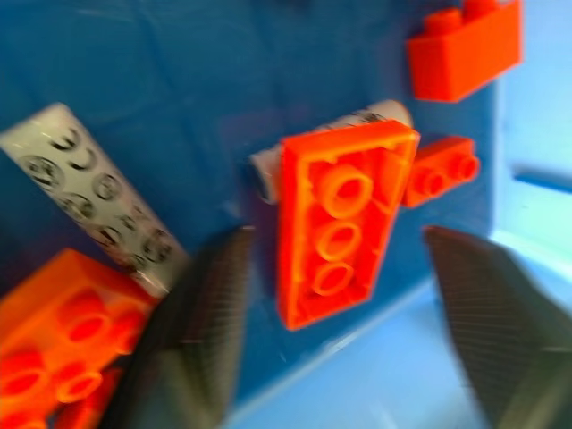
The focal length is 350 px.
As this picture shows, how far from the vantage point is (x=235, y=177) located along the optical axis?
0.107 metres

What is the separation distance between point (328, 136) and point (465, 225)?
4.59 inches

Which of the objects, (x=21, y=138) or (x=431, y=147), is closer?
(x=21, y=138)

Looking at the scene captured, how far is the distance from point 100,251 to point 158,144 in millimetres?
33

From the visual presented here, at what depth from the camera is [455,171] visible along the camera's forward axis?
13.7 centimetres

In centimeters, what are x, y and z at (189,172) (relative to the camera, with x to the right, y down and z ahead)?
(-2.6, -1.2, 10.0)

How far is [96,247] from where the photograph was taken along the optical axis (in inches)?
3.72

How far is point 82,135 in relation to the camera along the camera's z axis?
0.081 m

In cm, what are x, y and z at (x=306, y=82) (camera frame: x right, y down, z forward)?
(0.8, -4.1, 10.8)

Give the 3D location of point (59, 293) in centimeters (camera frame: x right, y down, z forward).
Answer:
(-5.2, 1.9, 8.1)

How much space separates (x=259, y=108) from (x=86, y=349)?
0.080 meters

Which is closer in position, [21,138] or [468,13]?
[21,138]

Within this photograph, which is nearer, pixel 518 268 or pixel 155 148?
pixel 518 268

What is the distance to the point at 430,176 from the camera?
0.130 m

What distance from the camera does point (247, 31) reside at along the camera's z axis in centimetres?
9.5

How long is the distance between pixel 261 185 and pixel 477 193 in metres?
0.121

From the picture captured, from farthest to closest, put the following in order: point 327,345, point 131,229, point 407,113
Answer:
1. point 327,345
2. point 407,113
3. point 131,229

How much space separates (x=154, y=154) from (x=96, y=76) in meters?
0.022

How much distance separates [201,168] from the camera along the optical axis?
0.101 meters

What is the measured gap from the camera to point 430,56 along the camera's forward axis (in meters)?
0.115

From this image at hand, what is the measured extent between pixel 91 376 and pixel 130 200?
0.048 meters

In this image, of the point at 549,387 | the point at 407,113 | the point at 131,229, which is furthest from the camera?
the point at 407,113

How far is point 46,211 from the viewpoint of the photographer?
0.283ft
